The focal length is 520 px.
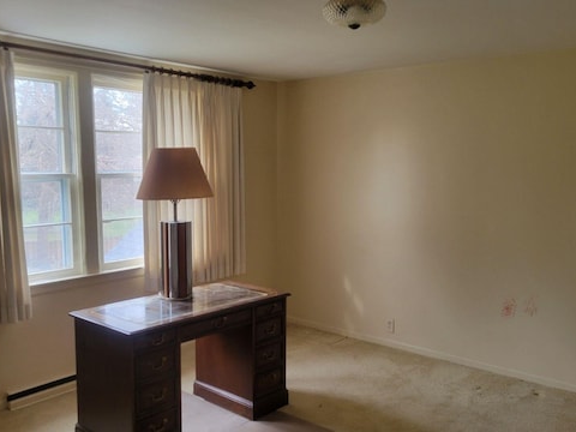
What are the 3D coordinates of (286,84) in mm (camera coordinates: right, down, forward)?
(-16, -1249, 4966)

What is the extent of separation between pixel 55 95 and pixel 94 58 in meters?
0.36

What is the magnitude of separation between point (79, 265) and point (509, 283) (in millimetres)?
3056

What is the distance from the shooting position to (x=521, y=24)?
282cm

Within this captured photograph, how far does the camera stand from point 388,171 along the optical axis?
4311 mm

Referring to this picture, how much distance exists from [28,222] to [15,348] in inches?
31.4

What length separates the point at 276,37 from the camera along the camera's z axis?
315 cm

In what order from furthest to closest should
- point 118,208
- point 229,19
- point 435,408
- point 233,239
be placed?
point 233,239 > point 118,208 > point 435,408 > point 229,19

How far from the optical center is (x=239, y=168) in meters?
4.57

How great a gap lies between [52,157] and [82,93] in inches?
19.0

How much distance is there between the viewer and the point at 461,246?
3.96 metres

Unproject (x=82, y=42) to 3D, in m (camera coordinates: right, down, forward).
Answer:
(-1.30, -1.10, 3.33)

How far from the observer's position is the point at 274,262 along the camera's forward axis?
5147mm

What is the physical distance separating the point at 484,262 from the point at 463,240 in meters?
0.22

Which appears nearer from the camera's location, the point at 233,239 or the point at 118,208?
the point at 118,208

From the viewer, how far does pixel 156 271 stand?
13.1 feet

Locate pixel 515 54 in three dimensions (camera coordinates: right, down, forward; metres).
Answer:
(1.58, -1.12, 3.60)

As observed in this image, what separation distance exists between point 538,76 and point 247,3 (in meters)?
2.18

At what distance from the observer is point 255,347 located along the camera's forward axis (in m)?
3.15

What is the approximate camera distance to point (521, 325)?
371cm

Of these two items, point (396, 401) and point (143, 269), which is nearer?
point (396, 401)

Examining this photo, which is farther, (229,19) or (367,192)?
(367,192)

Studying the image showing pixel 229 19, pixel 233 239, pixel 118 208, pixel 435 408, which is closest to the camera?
pixel 229 19
